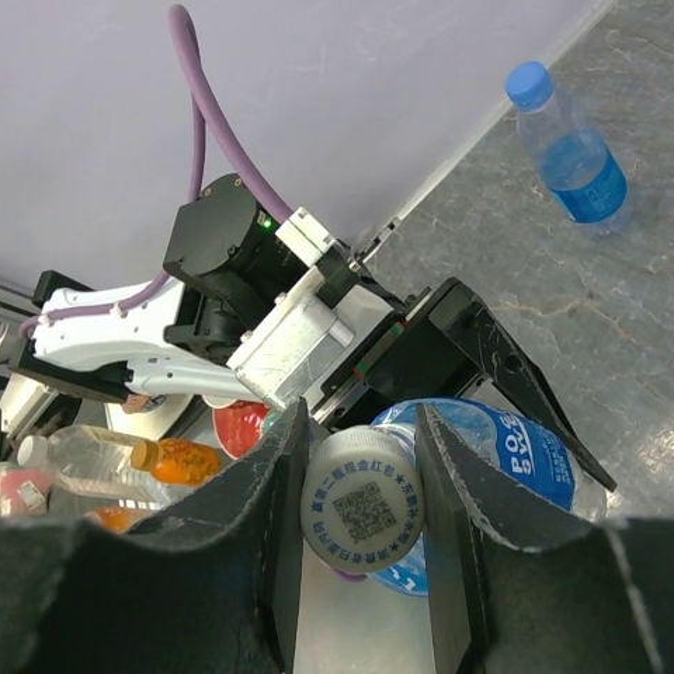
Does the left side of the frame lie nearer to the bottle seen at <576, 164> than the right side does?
no

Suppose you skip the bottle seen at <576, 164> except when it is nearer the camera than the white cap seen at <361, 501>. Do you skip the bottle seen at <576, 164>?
yes

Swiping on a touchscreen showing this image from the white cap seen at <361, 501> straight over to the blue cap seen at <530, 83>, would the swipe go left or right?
right

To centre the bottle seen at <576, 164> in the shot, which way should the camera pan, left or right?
right

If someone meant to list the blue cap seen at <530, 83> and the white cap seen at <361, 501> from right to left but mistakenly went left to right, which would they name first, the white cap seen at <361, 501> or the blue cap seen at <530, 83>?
the white cap

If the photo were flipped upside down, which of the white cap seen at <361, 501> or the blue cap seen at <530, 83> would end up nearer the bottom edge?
the blue cap

